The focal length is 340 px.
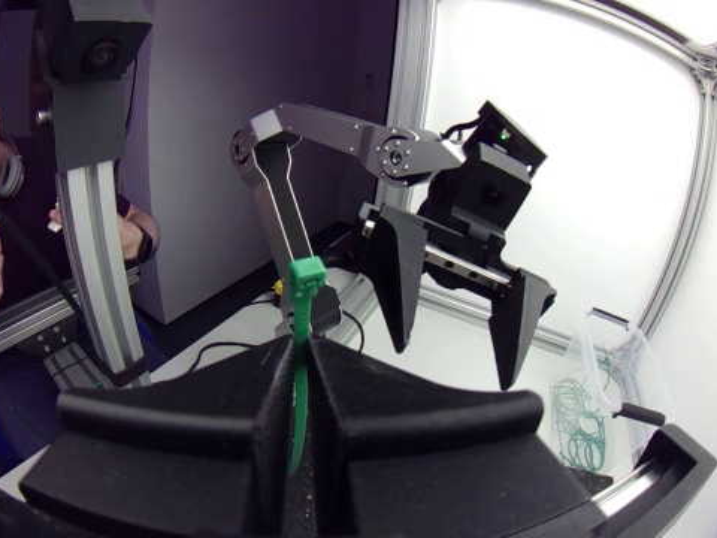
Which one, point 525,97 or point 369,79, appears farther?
point 369,79

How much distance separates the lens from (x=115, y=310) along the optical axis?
18.0 cm

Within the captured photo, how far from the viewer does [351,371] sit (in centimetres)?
6.8

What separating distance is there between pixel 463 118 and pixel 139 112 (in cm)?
121.7

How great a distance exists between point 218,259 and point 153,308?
46.5 centimetres

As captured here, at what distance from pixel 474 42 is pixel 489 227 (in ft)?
1.978

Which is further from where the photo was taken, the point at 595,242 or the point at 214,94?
the point at 214,94

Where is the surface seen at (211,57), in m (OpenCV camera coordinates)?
(-0.629, -0.957, 1.207)

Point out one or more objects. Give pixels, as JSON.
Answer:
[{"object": "transparent bin", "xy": [610, 357]}]

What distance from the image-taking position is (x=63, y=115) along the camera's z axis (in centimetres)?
10.2

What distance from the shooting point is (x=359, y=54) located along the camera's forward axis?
2408mm

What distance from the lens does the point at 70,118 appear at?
0.106m

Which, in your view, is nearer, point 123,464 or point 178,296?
point 123,464

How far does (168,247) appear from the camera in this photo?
4.657 ft

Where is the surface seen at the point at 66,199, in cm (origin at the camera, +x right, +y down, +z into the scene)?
(-15.3, -3.6, 12.8)

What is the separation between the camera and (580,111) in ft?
1.813

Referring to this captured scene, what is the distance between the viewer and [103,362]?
193 mm

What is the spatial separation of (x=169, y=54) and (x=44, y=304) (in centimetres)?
112.0
